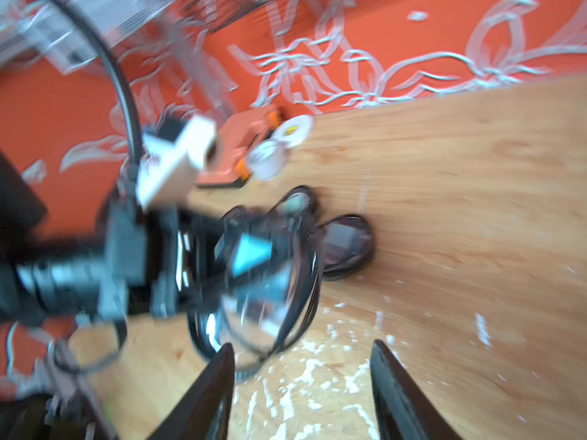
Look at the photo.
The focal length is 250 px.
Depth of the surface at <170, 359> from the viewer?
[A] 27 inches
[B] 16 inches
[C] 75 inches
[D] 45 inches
[B] 16 inches

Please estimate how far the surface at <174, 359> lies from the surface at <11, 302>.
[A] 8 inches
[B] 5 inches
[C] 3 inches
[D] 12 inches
[D] 12 inches

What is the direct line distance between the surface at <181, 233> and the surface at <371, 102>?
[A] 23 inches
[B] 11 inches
[A] 23 inches

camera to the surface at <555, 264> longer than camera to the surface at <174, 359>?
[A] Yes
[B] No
[B] No

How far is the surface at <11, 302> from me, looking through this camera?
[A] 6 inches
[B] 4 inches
[A] 6 inches

